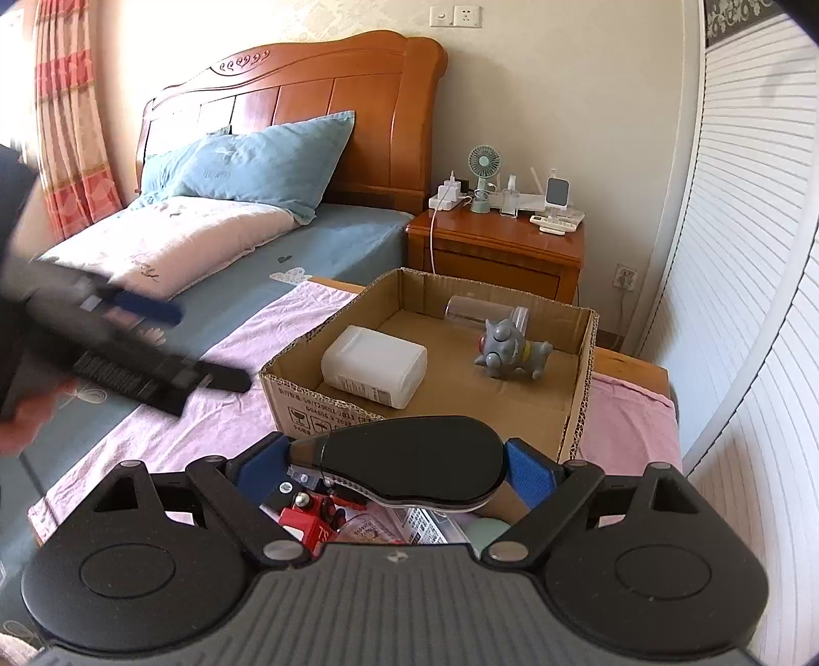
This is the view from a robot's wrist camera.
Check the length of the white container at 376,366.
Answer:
Estimated 9.3 centimetres.
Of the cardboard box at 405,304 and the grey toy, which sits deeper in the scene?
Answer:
The cardboard box lies farther out.
